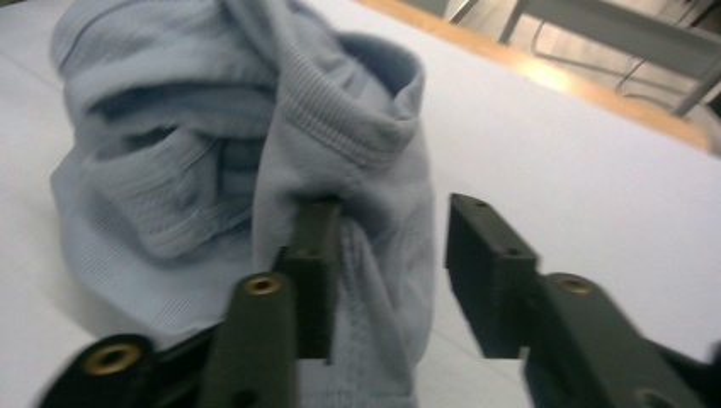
pixel [189, 315] depth ... 16.0cm
more distant: pixel [45, 60] or pixel [425, 383] ... pixel [45, 60]
camera-nearest of pixel [689, 209] and pixel [471, 232] ... pixel [471, 232]
real distance pixel [689, 209] to pixel [189, 315] ... 35.6cm
